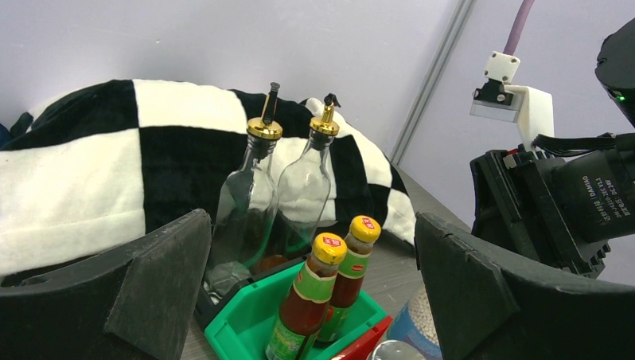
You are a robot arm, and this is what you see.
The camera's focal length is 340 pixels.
> what is distance of the surface at (344, 18) to the camera
[inches]
Around 30.0 inches.
> How much distance separates the camera from the green bin at (227, 319)? [inches]
15.4 inches from the camera.
> Please tell me the depth of the surface at (52, 332) as seen from the camera. [inches]
Maybe 2.4 inches.
